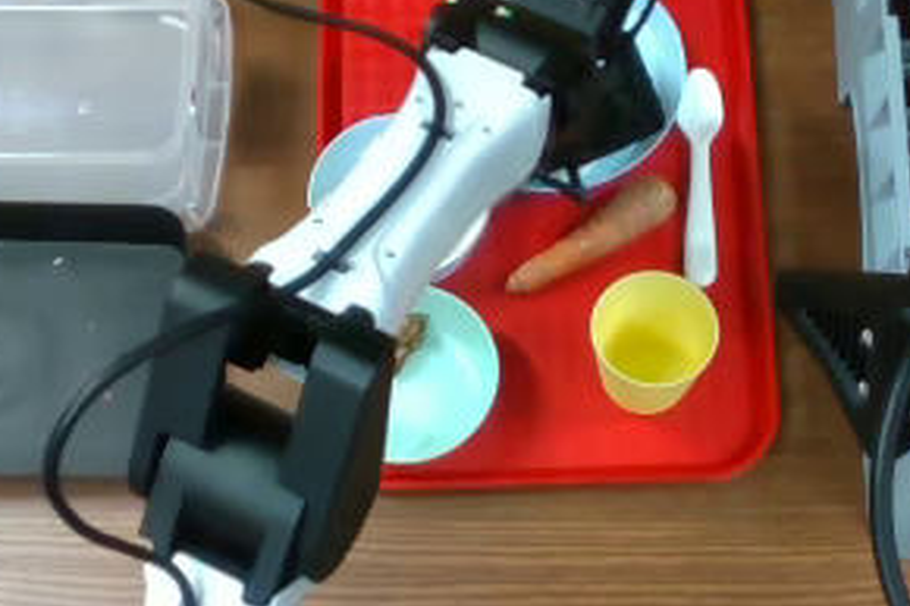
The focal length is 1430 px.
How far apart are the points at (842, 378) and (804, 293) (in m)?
0.033
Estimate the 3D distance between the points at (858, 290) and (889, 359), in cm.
2.7
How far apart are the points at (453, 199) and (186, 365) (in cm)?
13.7
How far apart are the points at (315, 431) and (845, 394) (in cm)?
20.5
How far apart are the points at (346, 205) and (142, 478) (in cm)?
14.2
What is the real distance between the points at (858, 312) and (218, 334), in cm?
24.7
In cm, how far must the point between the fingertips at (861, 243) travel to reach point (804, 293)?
5.5
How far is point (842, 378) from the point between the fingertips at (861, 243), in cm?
7.1
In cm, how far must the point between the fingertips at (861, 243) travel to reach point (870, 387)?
7.3
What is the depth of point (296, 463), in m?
0.571
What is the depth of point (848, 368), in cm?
50.2
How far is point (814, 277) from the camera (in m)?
0.500
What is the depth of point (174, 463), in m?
0.591
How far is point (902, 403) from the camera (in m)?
0.463
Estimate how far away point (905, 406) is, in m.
0.463
